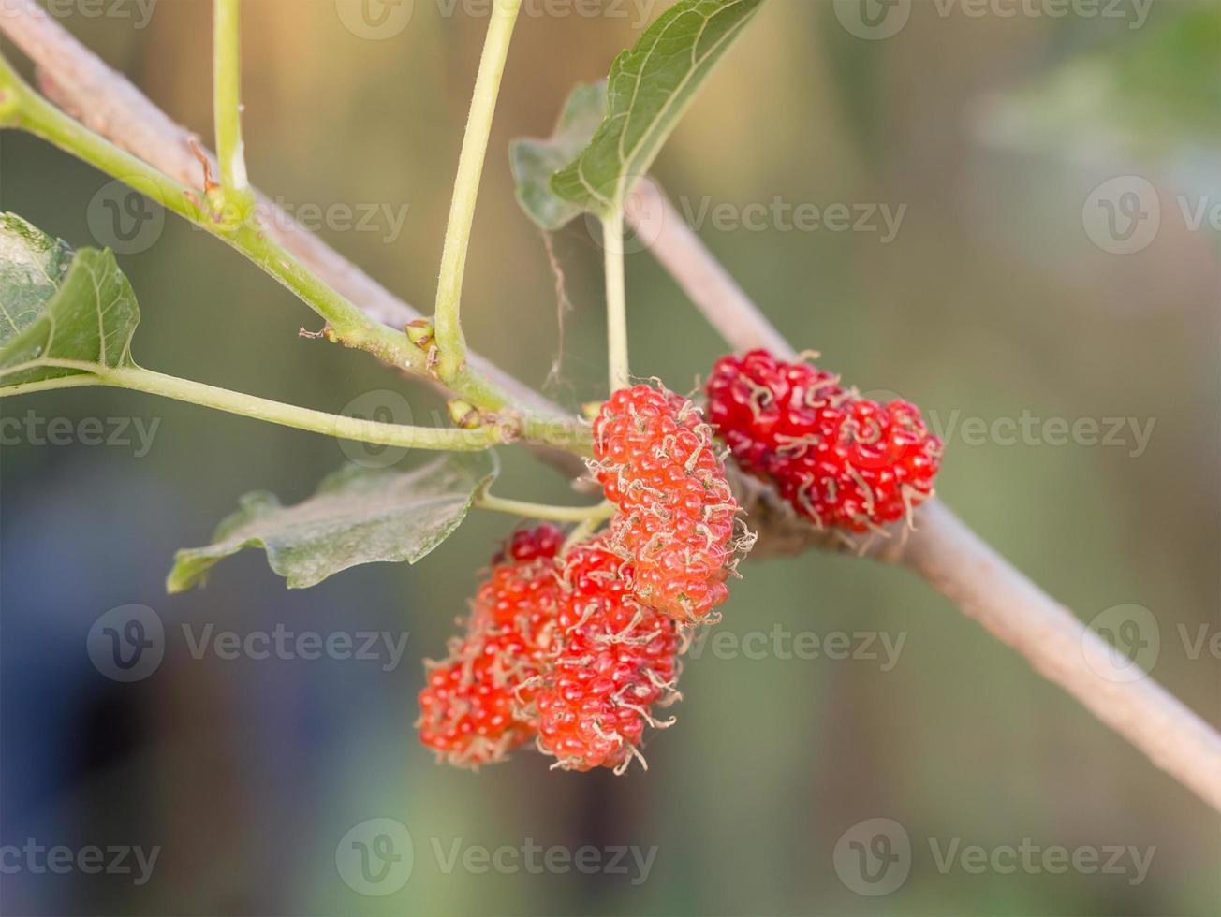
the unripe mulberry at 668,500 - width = 1.1 cm
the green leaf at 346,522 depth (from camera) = 15.5 cm
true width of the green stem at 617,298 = 0.2 cm
